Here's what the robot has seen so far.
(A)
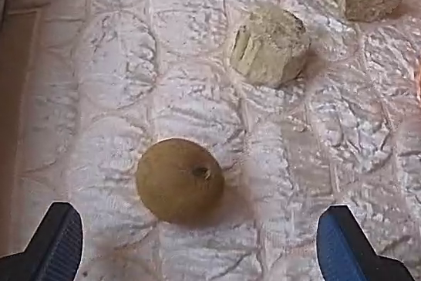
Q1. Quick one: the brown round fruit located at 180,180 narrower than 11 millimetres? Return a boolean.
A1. False

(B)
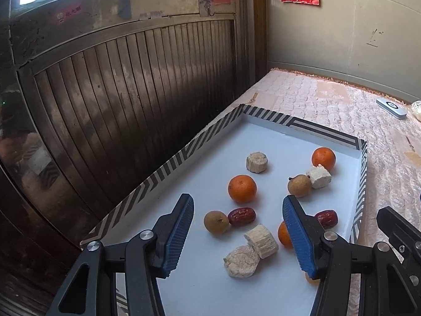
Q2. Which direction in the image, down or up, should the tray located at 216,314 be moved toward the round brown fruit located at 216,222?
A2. Up

